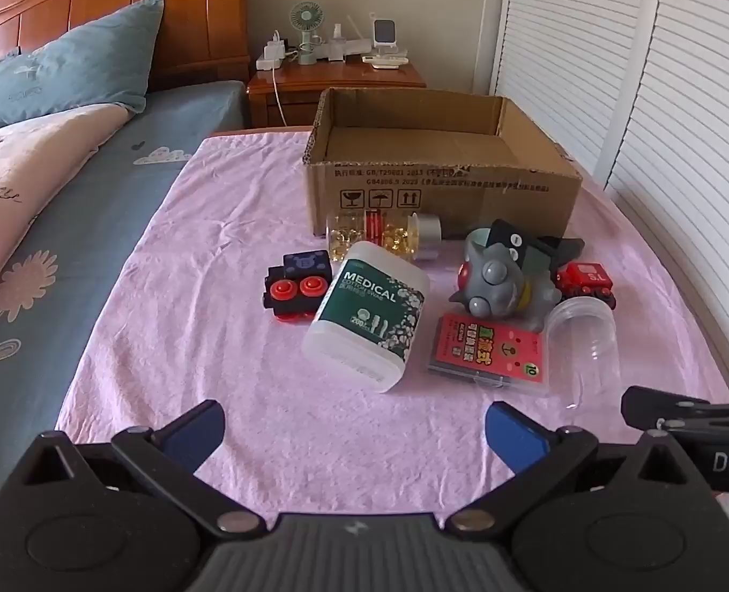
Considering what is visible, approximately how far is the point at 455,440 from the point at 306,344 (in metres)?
0.109

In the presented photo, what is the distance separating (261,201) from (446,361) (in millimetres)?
266

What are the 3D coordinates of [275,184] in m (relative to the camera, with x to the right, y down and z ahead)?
(-0.100, -0.126, 0.433)

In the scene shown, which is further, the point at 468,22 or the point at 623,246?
the point at 468,22

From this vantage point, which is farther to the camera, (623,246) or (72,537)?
(623,246)

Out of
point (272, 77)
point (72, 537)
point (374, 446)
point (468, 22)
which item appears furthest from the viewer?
point (468, 22)

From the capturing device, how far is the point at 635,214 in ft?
2.012

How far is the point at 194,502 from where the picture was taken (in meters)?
0.062

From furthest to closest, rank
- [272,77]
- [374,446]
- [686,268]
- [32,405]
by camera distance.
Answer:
[272,77]
[686,268]
[32,405]
[374,446]

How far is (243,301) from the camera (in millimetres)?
310

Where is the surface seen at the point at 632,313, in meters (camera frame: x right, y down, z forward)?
(0.248, 0.014, 0.309)

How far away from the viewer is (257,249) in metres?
0.353

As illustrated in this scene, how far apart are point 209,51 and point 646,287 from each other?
4.015 feet

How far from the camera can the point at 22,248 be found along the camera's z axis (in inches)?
19.03

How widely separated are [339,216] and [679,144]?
58.2cm

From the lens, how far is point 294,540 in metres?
0.054

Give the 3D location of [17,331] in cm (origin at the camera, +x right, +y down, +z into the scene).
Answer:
(-44.7, 4.1, 37.1)

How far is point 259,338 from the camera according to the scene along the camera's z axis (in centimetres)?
28.5

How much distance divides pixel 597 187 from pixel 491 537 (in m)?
0.551

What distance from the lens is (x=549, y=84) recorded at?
0.901 metres

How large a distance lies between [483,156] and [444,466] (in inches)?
15.12

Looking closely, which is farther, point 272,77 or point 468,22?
point 468,22

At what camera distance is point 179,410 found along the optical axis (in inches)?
9.38
